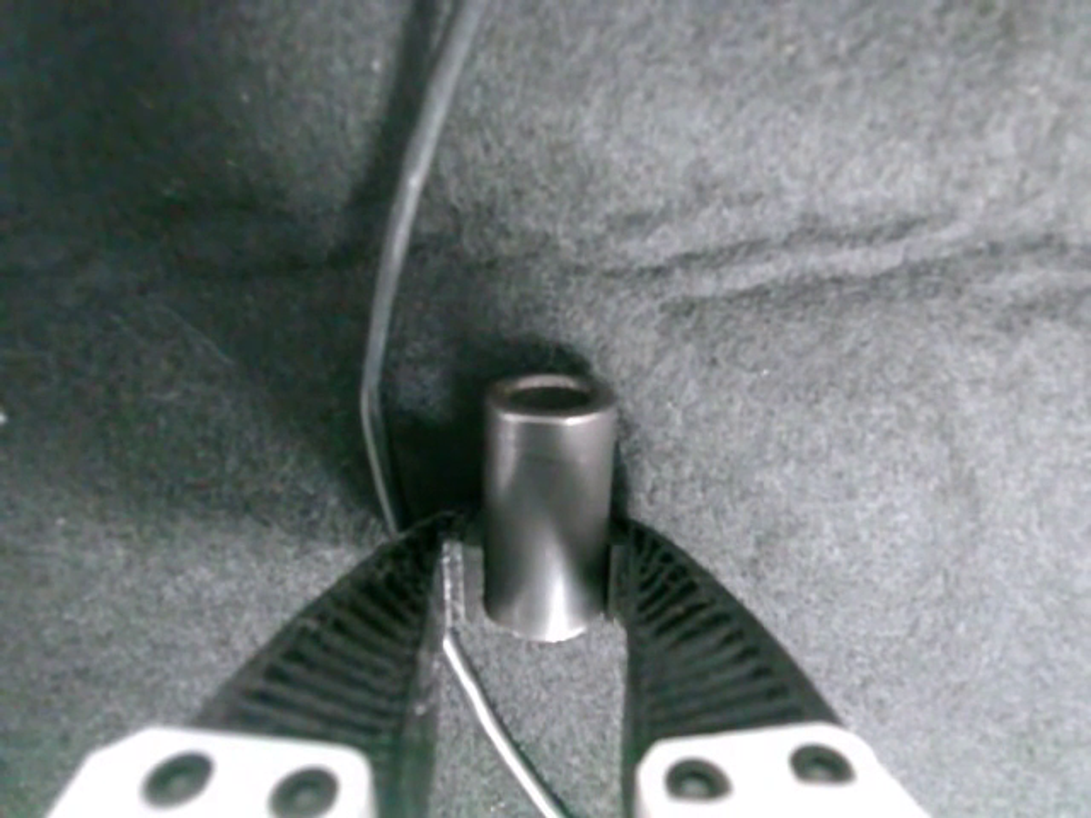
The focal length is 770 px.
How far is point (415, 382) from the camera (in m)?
0.147
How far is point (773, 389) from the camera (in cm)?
14.7
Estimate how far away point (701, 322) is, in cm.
14.3
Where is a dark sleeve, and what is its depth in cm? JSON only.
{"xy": [546, 496], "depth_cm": 12.0}
